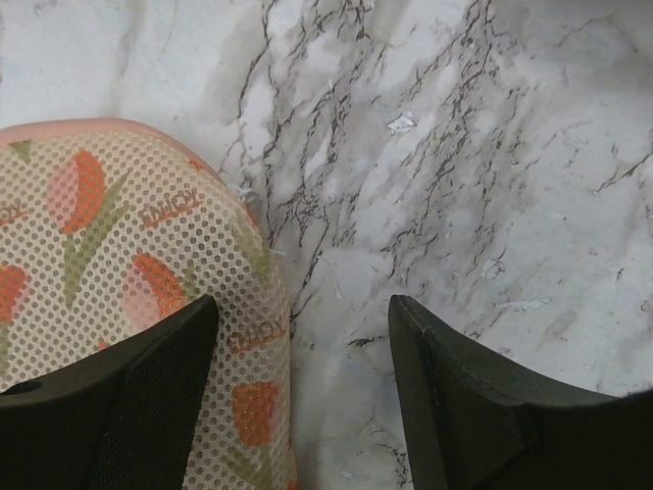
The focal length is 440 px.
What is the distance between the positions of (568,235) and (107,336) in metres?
0.17

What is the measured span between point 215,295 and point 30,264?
2.81 inches

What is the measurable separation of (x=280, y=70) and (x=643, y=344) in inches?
7.09

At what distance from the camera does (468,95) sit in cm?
17.9

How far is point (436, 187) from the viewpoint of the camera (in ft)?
0.58

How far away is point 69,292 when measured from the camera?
150 millimetres

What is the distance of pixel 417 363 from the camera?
10.9cm

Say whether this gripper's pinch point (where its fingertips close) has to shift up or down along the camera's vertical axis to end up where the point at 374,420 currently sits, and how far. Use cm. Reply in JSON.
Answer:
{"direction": "down", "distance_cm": 4.9}

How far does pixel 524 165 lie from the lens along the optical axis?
174mm

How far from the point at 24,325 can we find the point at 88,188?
0.179 ft

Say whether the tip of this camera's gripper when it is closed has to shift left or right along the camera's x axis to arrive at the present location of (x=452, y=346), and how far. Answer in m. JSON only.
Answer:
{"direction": "right", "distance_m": 0.036}

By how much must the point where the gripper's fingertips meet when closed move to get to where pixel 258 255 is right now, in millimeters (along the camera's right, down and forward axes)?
(-13, -17, -7)

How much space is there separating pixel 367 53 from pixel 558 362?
14.5 centimetres

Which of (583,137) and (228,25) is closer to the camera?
(583,137)

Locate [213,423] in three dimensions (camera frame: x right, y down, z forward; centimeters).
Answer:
(-3.5, 5.5, 13.6)

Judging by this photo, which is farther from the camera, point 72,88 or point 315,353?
point 72,88

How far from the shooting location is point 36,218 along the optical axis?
0.15 metres

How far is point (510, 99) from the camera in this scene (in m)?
0.18

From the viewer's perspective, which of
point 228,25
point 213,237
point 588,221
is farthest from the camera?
point 228,25

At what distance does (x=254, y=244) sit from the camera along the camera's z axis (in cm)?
14.2

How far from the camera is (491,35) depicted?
0.18 metres

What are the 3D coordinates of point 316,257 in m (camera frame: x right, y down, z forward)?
(-0.004, 0.005, 0.183)

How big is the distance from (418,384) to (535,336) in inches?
3.27

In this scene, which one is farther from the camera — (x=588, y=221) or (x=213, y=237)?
(x=588, y=221)

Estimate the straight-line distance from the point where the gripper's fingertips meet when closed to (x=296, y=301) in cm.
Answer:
3.4

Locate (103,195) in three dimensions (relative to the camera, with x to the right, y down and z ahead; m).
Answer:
(-0.075, -0.017, 0.147)

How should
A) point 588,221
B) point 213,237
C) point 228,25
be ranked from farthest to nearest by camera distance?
point 228,25 > point 588,221 > point 213,237
